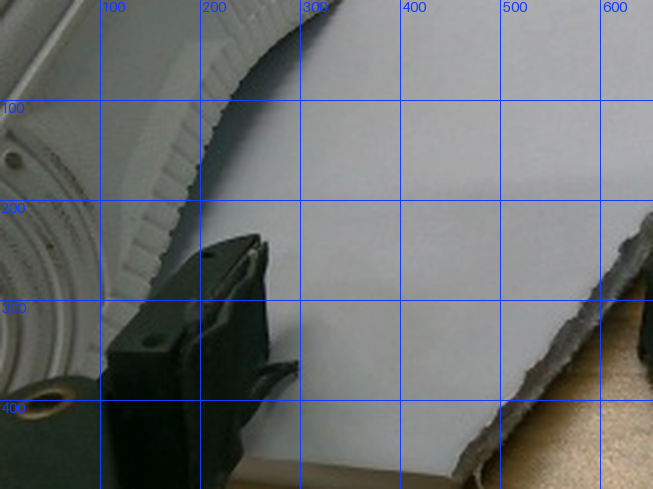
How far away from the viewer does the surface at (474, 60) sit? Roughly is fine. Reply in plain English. The depth of the surface at (474, 60) is 14 centimeters.
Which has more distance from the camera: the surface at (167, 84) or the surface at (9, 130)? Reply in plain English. Comparing how far the surface at (9, 130) and the surface at (167, 84) are from the camera, the farther is the surface at (167, 84).
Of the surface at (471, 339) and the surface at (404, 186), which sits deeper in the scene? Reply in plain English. Of the pair the surface at (471, 339) and the surface at (404, 186), the one farther out is the surface at (404, 186).
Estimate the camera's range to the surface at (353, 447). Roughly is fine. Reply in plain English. In camera coordinates, the surface at (353, 447) has a depth of 9 centimeters.
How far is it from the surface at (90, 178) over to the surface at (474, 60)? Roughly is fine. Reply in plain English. The surface at (90, 178) and the surface at (474, 60) are 9 centimeters apart.
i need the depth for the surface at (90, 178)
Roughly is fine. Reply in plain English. The depth of the surface at (90, 178) is 11 centimeters.
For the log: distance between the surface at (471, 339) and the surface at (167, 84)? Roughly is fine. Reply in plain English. distance from the surface at (471, 339) to the surface at (167, 84) is roughly 8 centimeters
